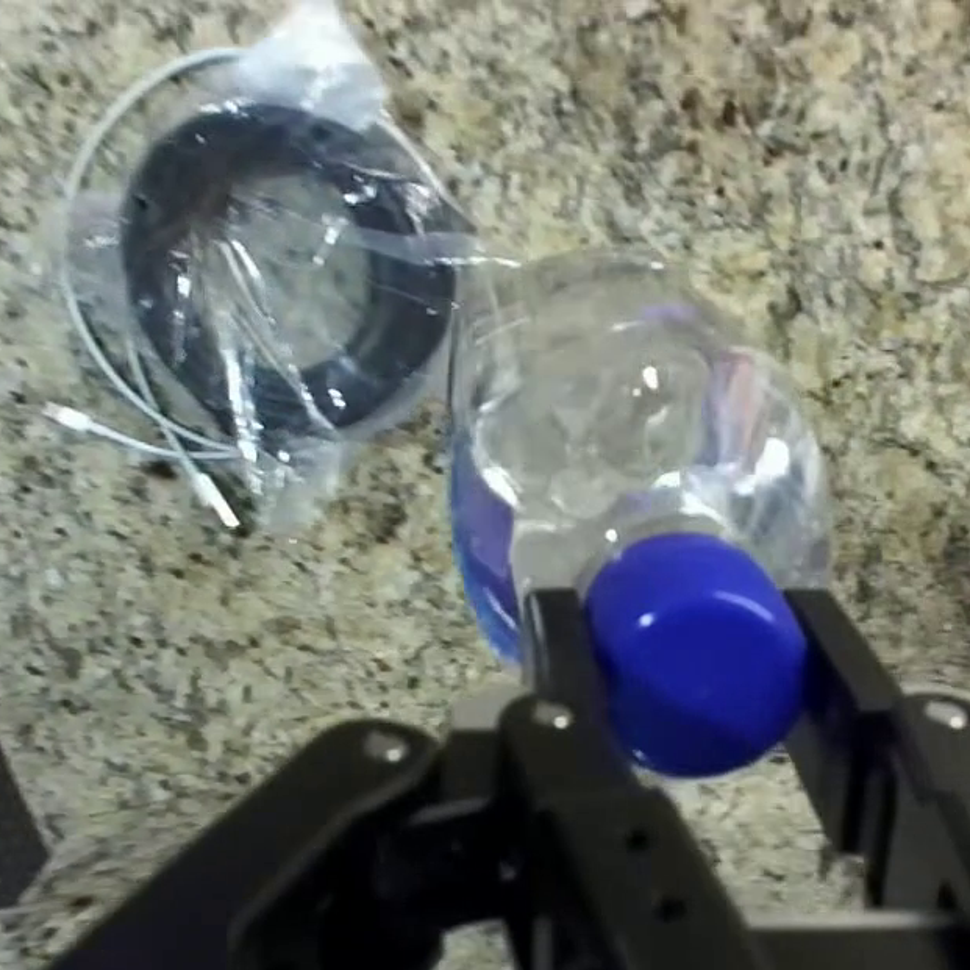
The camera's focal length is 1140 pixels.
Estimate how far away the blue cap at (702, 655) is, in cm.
15.6
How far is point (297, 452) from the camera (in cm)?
47.2
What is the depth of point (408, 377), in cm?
44.8
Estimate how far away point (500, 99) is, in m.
0.438
